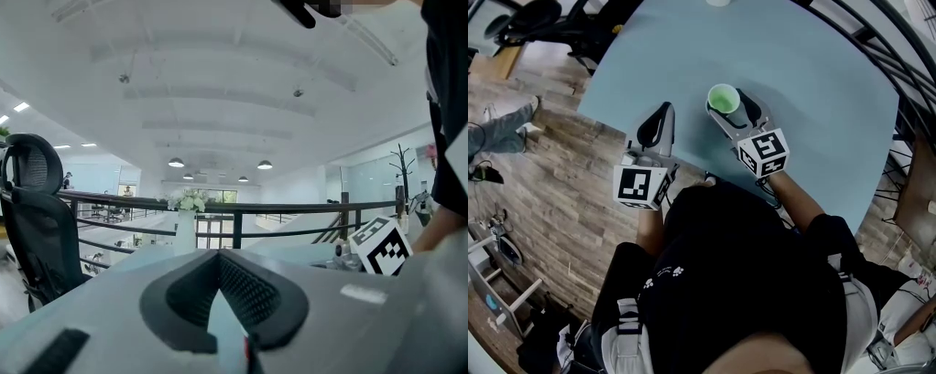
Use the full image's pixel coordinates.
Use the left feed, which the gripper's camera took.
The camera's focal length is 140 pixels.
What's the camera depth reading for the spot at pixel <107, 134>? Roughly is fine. The range from the camera to the spot at pixel <107, 134> is 2.5 meters.
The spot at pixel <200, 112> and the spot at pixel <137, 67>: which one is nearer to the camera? Measured from the camera, the closer of the spot at pixel <200, 112> and the spot at pixel <137, 67> is the spot at pixel <137, 67>.
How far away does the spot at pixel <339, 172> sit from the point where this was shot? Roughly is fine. Looking through the camera, the spot at pixel <339, 172> is about 4.6 meters away.
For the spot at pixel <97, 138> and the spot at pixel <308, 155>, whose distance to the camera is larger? Given the spot at pixel <97, 138> and the spot at pixel <308, 155>, the farther one from the lens is the spot at pixel <308, 155>.
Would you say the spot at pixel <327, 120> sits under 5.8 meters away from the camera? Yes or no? yes
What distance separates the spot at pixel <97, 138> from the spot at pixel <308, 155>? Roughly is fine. The 3D distance between the spot at pixel <97, 138> and the spot at pixel <308, 155> comes to 6.2 meters.
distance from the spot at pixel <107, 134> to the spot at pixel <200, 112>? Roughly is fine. The spot at pixel <107, 134> and the spot at pixel <200, 112> sit about 2.7 meters from each other.
